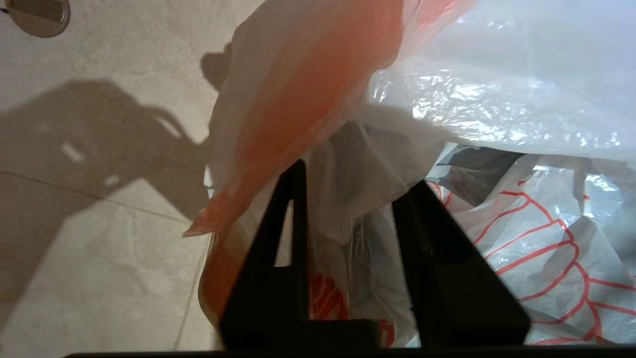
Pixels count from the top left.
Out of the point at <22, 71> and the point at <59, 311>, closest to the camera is the point at <22, 71>.
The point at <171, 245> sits 399 mm from the camera.
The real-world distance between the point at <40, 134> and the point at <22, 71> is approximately 66 mm.
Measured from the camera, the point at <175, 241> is 398 mm away.
